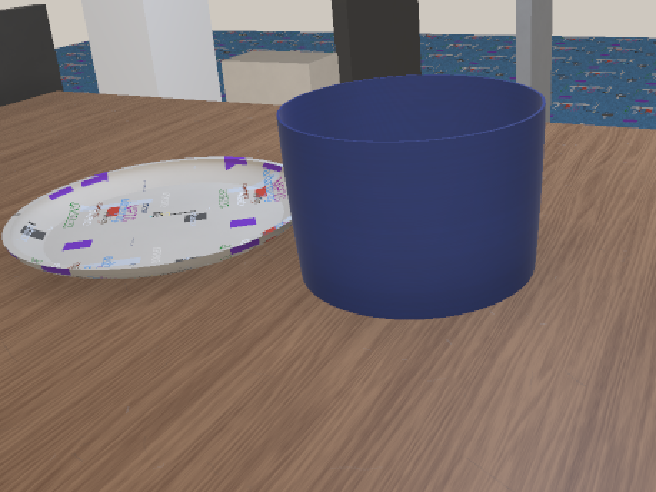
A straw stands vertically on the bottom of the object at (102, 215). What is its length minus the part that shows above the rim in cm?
about 1.5 centimetres
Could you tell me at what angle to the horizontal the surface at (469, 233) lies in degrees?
about 87 deg
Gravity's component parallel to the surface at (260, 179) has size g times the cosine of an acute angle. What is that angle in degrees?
about 60 deg
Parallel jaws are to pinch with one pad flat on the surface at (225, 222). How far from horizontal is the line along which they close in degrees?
about 90 deg
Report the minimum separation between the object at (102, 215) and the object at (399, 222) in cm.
about 1.2 centimetres
